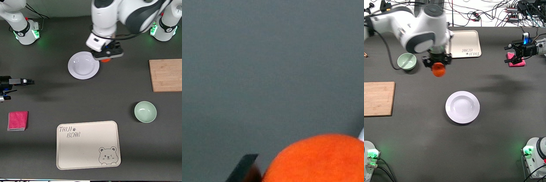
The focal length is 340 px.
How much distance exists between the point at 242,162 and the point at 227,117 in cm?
34.9

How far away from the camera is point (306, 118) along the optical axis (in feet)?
1.553

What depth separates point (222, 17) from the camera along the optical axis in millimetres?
471

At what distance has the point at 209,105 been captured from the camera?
50.4 centimetres

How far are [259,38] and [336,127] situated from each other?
0.527 feet

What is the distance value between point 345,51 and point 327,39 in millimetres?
28

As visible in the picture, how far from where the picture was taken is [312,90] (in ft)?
1.516

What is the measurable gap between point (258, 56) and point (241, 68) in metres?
0.029

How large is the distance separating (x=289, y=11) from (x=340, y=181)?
0.346 meters

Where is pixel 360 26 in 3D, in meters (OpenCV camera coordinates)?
(0.113, -0.084, 0.426)

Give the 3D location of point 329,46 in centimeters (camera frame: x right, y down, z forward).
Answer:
(7.5, -5.9, 44.2)

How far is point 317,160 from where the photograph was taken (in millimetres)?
142

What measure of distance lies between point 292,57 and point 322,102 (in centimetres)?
7.4

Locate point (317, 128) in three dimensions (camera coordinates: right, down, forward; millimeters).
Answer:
(62, 52, 473)

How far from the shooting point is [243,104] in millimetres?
491

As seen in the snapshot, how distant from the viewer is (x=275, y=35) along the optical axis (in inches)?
18.01

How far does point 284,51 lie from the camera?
0.460m

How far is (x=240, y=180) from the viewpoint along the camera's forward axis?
142 mm
